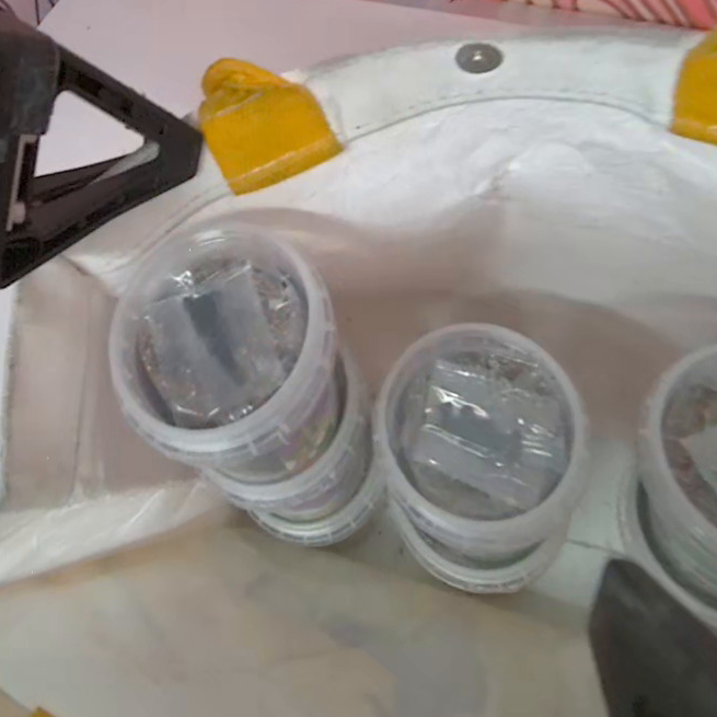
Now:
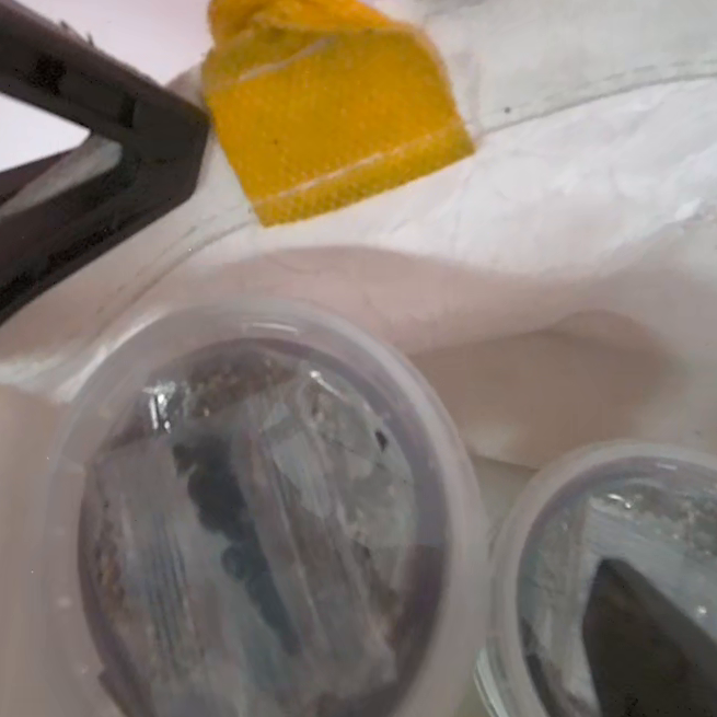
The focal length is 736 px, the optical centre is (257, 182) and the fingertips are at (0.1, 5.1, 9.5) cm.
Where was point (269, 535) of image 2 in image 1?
[230, 336]
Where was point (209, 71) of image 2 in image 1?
[202, 111]
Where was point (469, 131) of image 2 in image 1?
[339, 139]
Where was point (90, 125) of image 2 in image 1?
[145, 134]
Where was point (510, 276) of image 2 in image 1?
[379, 227]
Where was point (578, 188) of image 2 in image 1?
[411, 173]
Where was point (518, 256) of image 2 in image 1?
[382, 214]
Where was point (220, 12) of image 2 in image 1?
[207, 82]
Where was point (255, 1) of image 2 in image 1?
[223, 76]
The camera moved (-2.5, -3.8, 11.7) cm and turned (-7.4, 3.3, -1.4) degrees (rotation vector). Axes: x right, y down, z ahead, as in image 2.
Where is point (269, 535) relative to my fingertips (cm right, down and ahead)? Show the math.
Match in image 1: (230, 336)
Lens distortion: small
Without the rotation = (230, 336) rotated by (7.4, -3.3, 1.4) degrees = (186, 238)
Disparity in y = 238 - 535 = -297 px
Pixels from centre = 238 - 182 = 56 px
Depth = (focal length * move down - pixels from centre * move ahead) / disparity = (736 * (-3.8) - 56 * 11.7) / (-297) = (-2796.8 - 655.2) / (-297) = -3452 / (-297) = 11.6 cm
Right of the camera ~ 0.2 cm
Down from the camera ~ 5.2 cm
From the fingertips = (right, down, depth) - fingertips = (0.2, 5.2, 11.6) - (0.1, 5.1, 9.5) = (0.1, 0.1, 2.1) cm
Between the fingers? no
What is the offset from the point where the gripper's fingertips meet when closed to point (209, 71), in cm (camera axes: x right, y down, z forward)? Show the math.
Match in image 1: (202, 111)
Lens distortion: small
Without the rotation = (202, 111) rotated by (7.4, -3.3, 1.4) degrees = (160, 11)
Disparity in y = 11 - 71 = -60 px
Pixels from centre = 11 - 182 = -171 px
Depth = (focal length * move down - pixels from centre * move ahead) / disparity = (736 * (-3.8) - (-171) * 11.7) / (-60) = (-2796.8 - (-2000.7)) / (-60) = -796.1 / (-60) = 13.3 cm
Right of the camera = (x - centre x) * depth / focal length = (209 - 257) * 13.3 / 736 = -0.9 cm
Down from the camera = (y - centre y) * depth / focal length = (71 - 182) * 13.3 / 736 = -2.0 cm
From the fingertips = (right, down, depth) - fingertips = (-0.9, -2.0, 13.3) - (0.1, 5.1, 9.5) = (-1.0, -7.1, 3.8) cm
Between the fingers? no
